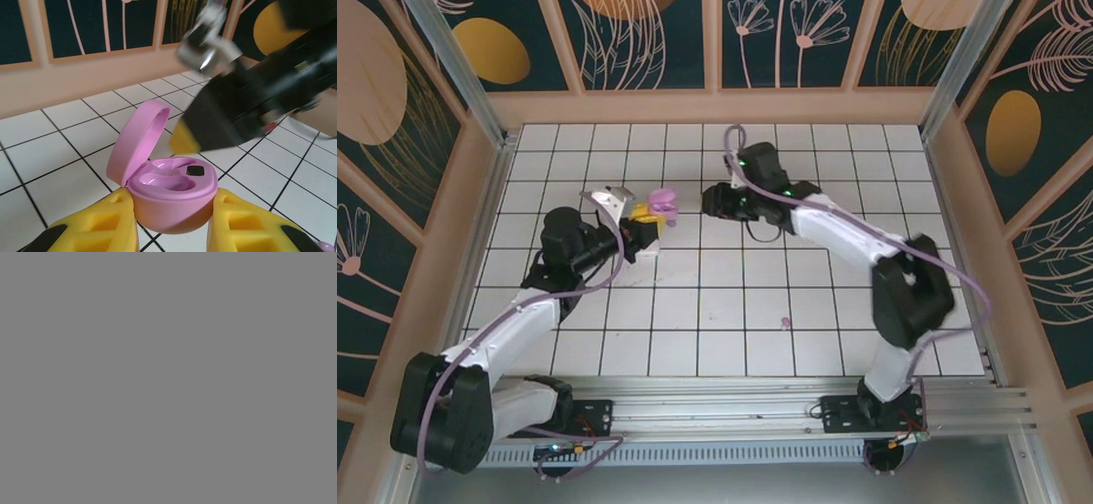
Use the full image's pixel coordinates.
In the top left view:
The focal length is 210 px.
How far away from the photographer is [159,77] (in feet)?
2.520

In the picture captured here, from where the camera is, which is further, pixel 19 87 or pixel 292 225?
pixel 19 87

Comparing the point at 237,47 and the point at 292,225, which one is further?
the point at 237,47

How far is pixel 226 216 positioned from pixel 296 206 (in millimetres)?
399

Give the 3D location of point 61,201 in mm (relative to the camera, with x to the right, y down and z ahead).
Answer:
(-163, 114, 317)

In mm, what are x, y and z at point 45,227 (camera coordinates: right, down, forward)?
(-168, 138, 283)

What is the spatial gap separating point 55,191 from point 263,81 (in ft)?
1.088

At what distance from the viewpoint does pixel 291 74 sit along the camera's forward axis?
176 millimetres

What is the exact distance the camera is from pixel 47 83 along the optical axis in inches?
19.00

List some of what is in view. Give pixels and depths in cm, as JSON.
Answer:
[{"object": "pink charging case", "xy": [171, 197], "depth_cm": 7.5}]

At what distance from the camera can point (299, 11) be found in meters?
0.165

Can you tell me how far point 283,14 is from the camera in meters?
0.177

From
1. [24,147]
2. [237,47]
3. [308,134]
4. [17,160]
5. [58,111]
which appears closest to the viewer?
[17,160]

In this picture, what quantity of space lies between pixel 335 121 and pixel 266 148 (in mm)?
310

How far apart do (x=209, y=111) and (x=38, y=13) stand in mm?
420

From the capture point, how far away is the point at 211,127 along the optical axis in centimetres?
17.9

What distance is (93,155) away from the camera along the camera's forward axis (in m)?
0.402

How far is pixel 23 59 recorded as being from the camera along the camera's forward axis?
1.389 feet
